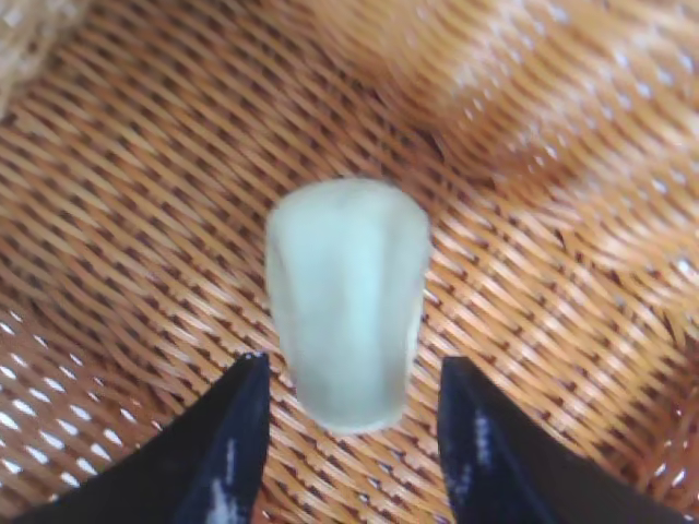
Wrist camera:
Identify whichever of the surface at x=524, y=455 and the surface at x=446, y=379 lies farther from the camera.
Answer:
surface at x=446, y=379
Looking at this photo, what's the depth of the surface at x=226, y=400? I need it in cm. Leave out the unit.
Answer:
10
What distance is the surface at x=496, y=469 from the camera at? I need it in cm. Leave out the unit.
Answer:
8
